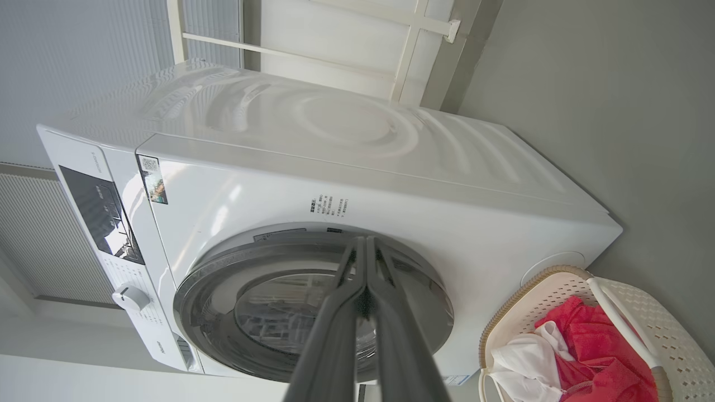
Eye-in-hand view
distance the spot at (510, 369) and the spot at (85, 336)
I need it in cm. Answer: 228.6
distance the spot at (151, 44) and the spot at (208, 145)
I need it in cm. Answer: 104.5
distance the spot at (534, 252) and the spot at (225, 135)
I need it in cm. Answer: 50.6
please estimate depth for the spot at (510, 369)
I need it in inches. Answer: 17.6
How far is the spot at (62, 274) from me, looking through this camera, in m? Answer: 1.603
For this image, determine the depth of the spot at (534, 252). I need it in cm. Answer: 43.4
